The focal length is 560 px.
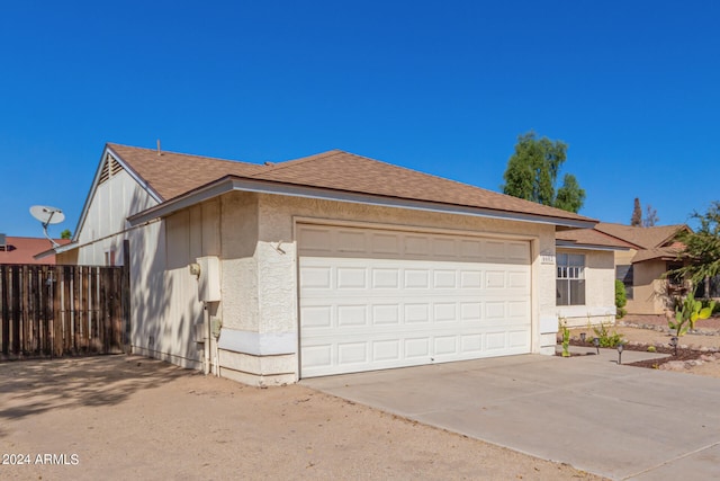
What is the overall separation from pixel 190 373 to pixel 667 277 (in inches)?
943

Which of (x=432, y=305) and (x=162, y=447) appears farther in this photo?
(x=432, y=305)

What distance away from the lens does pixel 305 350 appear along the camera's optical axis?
903 cm

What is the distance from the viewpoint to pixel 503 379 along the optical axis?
30.0ft

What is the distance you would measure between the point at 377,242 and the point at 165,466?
5.76 metres

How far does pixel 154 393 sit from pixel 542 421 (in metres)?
5.38

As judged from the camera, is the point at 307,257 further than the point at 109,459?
Yes

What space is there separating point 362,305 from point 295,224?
190 cm

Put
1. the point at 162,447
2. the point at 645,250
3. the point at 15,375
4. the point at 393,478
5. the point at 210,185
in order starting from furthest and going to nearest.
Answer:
the point at 645,250, the point at 15,375, the point at 210,185, the point at 162,447, the point at 393,478

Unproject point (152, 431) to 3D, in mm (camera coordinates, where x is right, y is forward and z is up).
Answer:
(-2251, 6070, -2074)

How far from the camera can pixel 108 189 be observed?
51.2 ft

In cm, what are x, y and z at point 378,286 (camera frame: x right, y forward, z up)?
(33, 988, -81)

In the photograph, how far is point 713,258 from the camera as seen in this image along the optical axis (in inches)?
973

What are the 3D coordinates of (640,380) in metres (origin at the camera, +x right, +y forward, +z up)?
(4.54, 9.06, -2.26)

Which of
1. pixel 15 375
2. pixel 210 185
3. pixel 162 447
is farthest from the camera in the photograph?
pixel 15 375

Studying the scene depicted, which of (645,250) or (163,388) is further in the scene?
(645,250)

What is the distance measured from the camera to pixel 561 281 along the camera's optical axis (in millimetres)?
19672

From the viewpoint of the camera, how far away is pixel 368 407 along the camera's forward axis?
706cm

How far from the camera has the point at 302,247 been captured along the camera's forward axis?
9.10 meters

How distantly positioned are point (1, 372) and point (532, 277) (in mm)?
10681

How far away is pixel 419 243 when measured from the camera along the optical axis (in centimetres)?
1053

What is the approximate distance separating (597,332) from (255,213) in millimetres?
9230

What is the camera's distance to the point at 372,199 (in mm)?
9219
